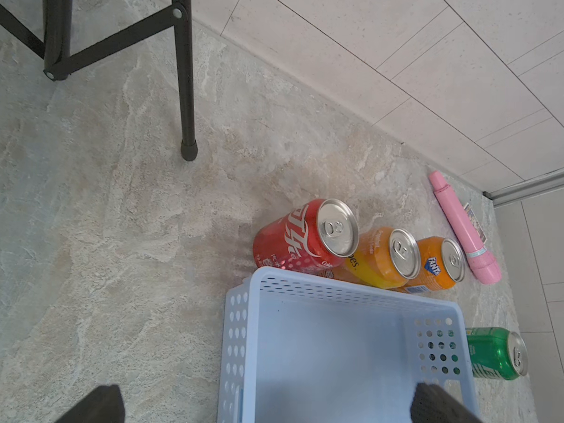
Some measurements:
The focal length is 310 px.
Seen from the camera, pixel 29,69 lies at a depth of 281mm.
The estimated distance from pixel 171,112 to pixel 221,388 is 277mm.
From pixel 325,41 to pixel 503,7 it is 231mm.
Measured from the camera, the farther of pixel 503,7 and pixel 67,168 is pixel 503,7.
